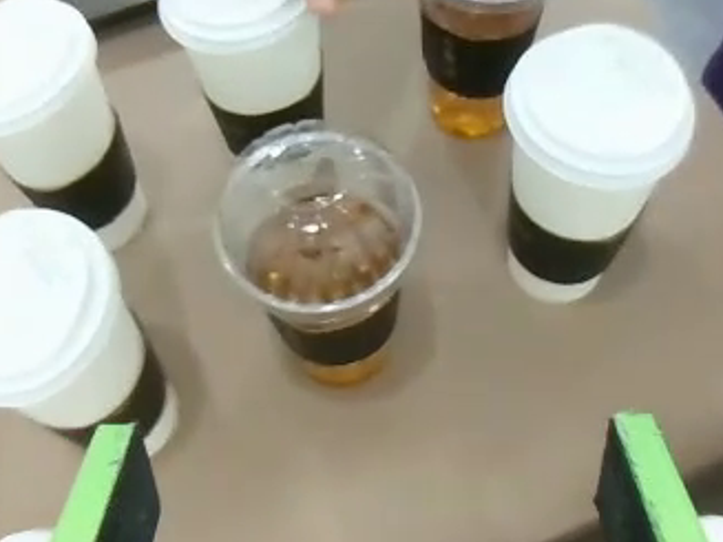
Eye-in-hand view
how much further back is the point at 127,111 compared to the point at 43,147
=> 17.4 centimetres
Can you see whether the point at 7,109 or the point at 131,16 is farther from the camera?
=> the point at 131,16
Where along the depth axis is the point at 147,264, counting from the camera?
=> 51.2 centimetres
